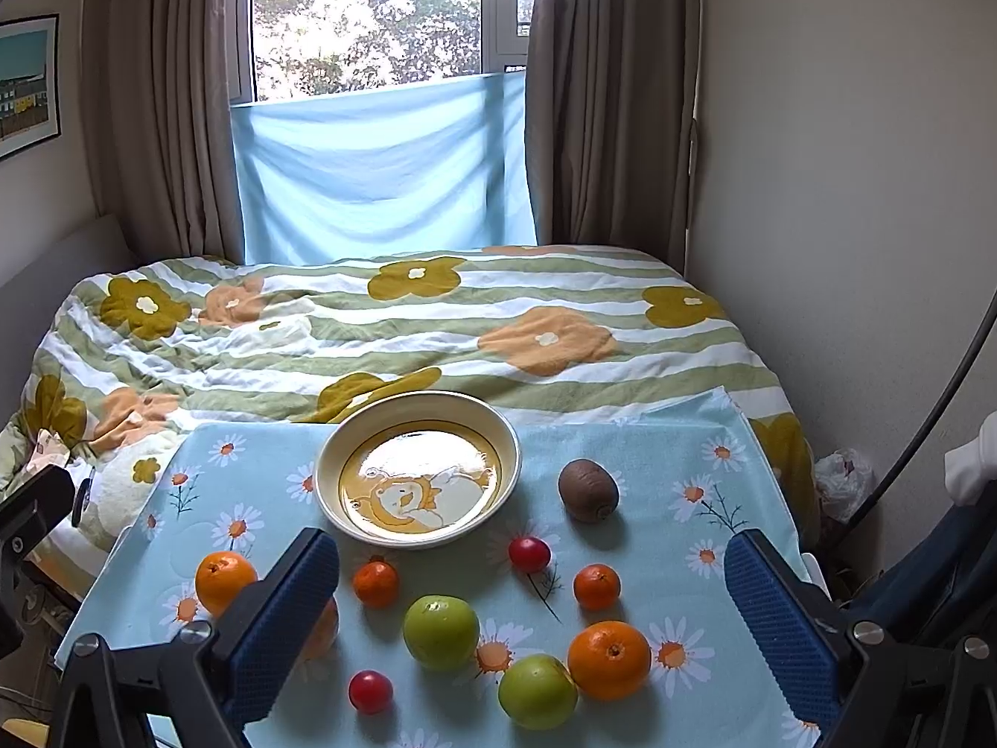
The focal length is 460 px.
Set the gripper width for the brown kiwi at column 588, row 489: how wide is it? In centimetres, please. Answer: Roughly 5 cm
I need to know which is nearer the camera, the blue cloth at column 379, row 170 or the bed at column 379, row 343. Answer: The bed
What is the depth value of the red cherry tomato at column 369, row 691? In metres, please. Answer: Roughly 0.25 m
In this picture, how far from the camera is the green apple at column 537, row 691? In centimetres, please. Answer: Roughly 24 cm
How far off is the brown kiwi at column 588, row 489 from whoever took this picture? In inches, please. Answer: Roughly 15 in
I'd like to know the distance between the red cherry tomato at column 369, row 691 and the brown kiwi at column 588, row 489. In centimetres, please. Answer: Roughly 24 cm
